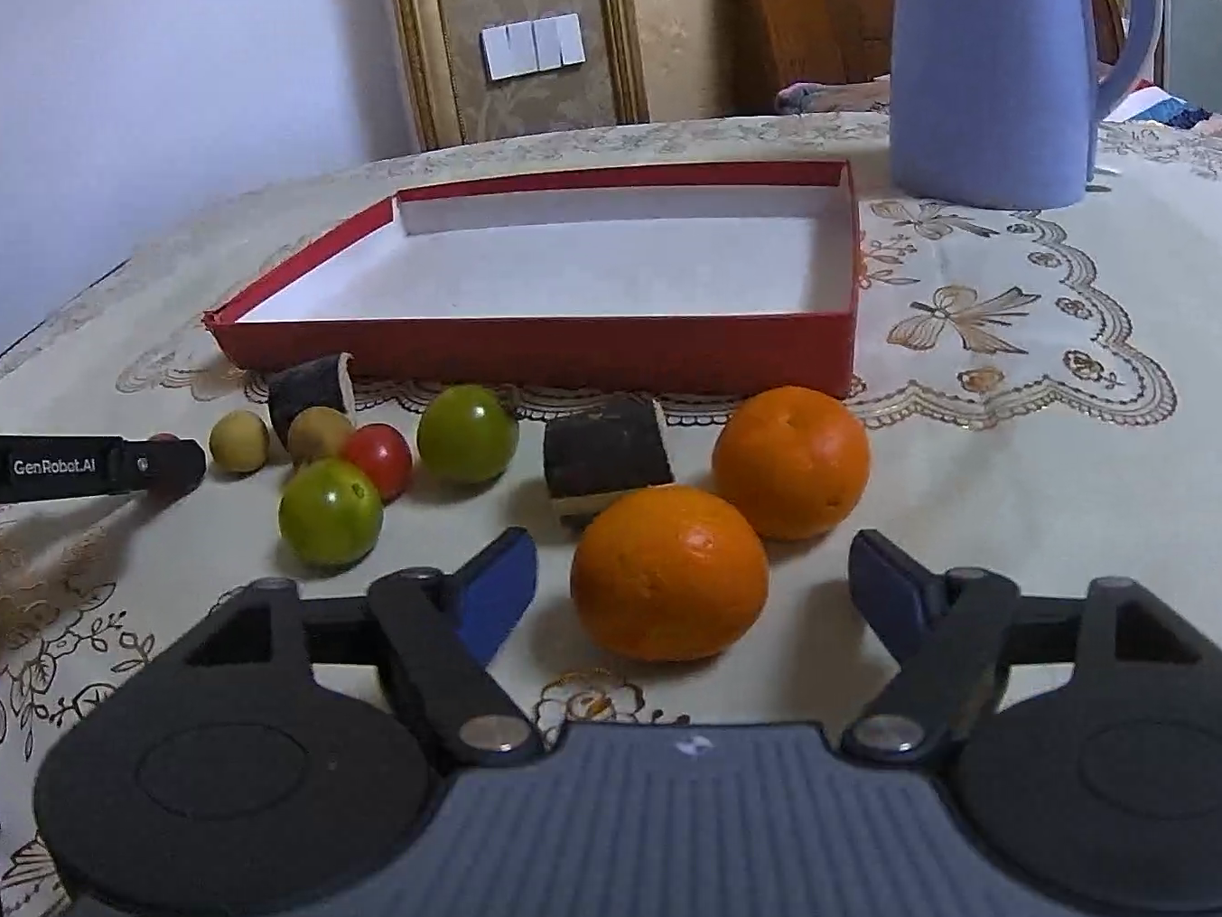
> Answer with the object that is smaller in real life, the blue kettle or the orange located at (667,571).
The orange
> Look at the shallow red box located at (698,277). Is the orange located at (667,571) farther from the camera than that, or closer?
Closer
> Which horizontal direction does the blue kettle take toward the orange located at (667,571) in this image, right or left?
Left
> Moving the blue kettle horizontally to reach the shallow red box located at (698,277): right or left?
Left
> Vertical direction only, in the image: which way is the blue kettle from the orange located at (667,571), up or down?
Up
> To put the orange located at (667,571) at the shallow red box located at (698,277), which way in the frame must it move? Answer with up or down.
Up
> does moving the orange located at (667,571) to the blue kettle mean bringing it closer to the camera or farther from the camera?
Farther
